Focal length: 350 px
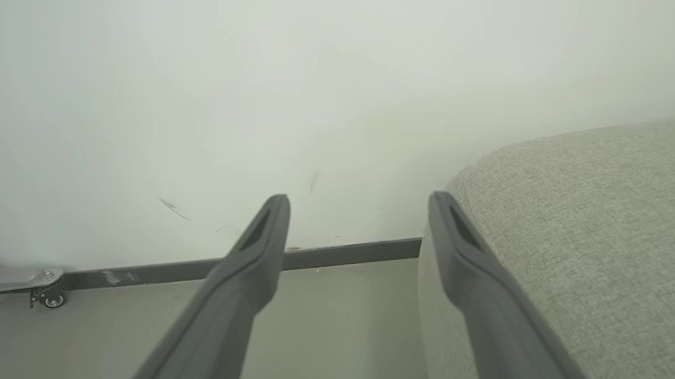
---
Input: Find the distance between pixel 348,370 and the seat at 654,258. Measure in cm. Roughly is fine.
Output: 46
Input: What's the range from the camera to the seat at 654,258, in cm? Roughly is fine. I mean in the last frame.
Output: 16
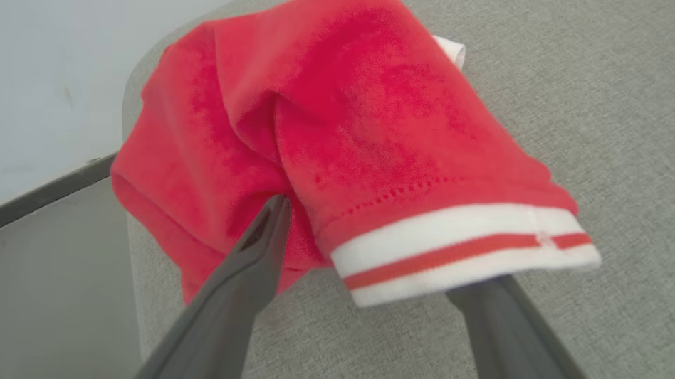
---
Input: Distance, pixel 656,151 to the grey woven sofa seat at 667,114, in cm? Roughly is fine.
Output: 3
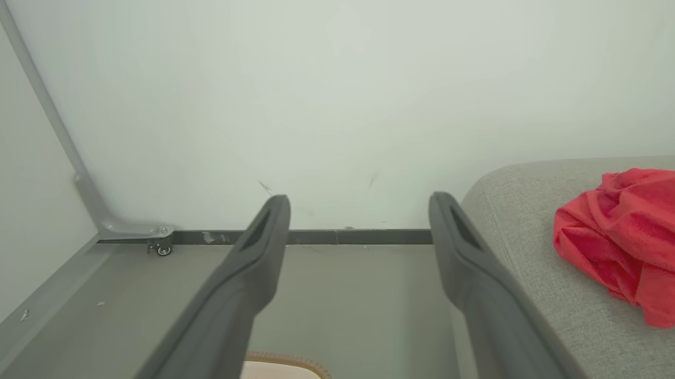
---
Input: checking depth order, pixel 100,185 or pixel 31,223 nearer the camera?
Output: pixel 31,223
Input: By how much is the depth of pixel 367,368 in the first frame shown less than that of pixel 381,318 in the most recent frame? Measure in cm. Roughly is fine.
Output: 20
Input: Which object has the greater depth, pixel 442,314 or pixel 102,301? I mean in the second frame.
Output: pixel 102,301
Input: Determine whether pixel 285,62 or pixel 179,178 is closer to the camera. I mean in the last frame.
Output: pixel 285,62
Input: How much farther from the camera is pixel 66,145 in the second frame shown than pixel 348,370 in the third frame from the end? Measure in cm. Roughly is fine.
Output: 13
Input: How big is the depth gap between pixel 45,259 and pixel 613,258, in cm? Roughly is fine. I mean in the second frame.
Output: 51
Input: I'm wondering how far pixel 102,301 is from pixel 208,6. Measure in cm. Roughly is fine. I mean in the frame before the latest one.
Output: 53
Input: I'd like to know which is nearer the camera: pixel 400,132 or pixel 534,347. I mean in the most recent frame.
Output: pixel 534,347
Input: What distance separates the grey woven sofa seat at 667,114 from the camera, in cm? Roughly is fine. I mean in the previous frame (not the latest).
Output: 20
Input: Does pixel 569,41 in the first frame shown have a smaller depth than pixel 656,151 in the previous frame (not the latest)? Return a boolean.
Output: false
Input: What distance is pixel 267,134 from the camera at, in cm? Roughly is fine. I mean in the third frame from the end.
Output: 57
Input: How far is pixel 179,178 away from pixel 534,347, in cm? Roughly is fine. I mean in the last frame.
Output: 95
